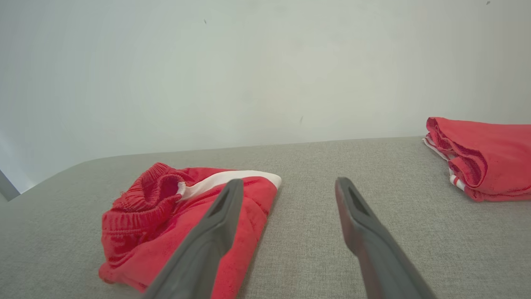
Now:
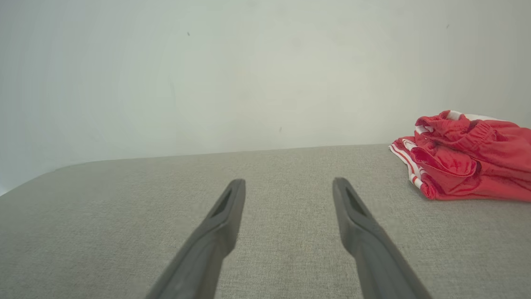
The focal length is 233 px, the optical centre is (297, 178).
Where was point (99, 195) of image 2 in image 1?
[120, 191]
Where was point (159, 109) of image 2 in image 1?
[178, 103]
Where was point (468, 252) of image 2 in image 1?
[529, 264]
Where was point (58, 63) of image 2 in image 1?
[78, 57]
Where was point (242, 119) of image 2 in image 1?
[261, 112]
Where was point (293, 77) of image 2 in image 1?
[316, 65]
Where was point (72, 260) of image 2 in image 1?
[92, 261]
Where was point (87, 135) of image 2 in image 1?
[108, 130]
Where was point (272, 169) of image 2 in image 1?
[296, 165]
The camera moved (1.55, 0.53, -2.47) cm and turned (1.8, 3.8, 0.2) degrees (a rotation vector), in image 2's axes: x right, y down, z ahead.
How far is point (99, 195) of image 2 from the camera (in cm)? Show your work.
Match in image 1: (120, 191)
Lens distortion: small
With the camera's turn undone = (120, 191) rotated by (-1.8, -3.8, -0.2) degrees = (94, 200)
Parallax in x = 94 - 99 = -5 px, too small to triangulate
Depth ≈ 34.8 cm
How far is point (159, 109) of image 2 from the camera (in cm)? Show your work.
Match in image 1: (178, 103)
Lens distortion: small
With the camera's turn undone = (178, 103) rotated by (-1.8, -3.8, -0.2) degrees = (159, 109)
Parallax in x = 159 - 159 = 0 px, too small to triangulate
Depth ≈ 64.1 cm
